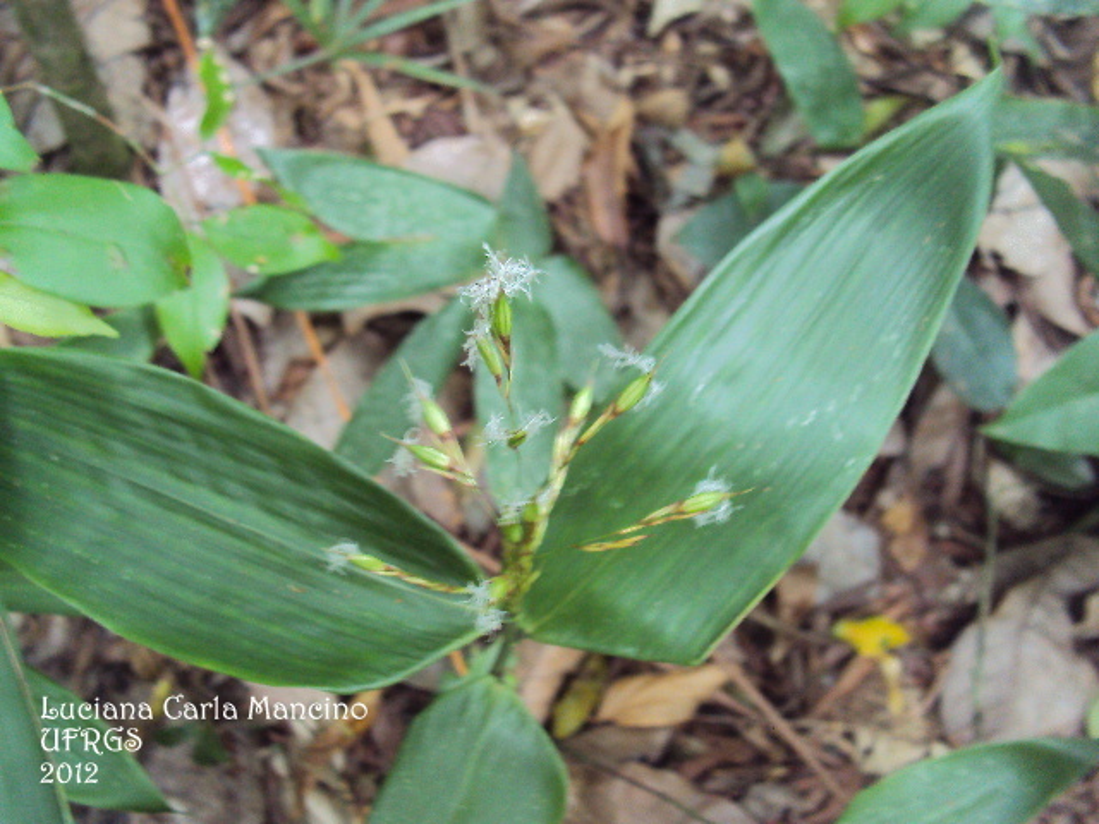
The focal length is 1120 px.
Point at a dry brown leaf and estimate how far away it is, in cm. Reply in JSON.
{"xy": [1034, 251], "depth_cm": 36.8}
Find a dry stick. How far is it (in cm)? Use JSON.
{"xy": [780, 725], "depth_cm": 34.2}
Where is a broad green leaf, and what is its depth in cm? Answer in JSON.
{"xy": [766, 395], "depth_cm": 24.9}
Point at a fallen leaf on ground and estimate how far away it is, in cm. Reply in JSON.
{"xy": [660, 697], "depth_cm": 33.5}
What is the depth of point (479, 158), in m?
0.376
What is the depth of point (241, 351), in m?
0.356
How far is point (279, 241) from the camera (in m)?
0.293
